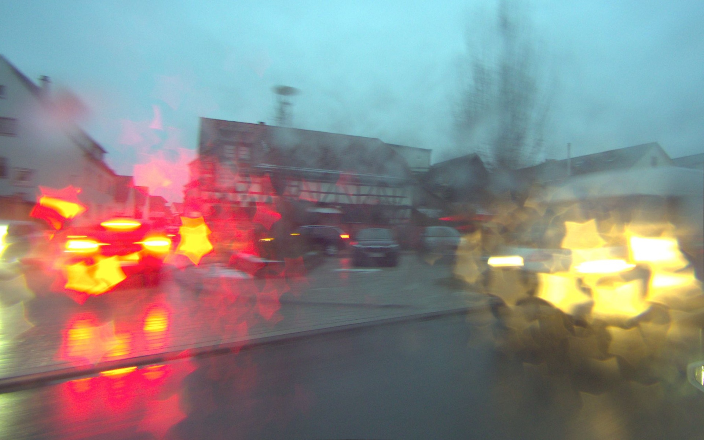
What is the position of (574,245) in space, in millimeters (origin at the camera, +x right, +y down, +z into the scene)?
(3170, 324, 5213)

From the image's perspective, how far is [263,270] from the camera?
9.73 metres

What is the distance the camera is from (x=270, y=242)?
39.0ft

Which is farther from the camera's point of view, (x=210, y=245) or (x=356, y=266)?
(x=210, y=245)

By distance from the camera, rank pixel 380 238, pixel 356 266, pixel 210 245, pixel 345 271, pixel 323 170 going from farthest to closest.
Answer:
pixel 323 170 > pixel 210 245 > pixel 380 238 > pixel 356 266 > pixel 345 271

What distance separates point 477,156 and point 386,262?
5326mm

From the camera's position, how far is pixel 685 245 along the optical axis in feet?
16.5

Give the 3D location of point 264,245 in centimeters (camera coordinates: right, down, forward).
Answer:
(-274, 67, 1102)

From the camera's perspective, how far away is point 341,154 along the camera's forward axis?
33.5m

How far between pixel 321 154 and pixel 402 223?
9629mm

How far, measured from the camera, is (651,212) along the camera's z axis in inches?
192

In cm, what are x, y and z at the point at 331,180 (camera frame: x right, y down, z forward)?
(-204, -349, 3150)

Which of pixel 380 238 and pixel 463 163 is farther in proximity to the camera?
pixel 380 238

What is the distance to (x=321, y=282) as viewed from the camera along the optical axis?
341 inches

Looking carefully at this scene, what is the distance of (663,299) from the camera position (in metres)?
4.80

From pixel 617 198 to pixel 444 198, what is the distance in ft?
84.5

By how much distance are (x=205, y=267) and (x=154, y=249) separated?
8.90ft

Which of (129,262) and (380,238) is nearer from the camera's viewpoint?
(129,262)

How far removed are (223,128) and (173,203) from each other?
15.1m

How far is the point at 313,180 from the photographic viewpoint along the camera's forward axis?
101 feet

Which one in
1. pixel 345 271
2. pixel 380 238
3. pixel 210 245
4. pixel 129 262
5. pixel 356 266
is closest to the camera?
pixel 129 262

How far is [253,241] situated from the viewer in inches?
563

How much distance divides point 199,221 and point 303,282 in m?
16.5
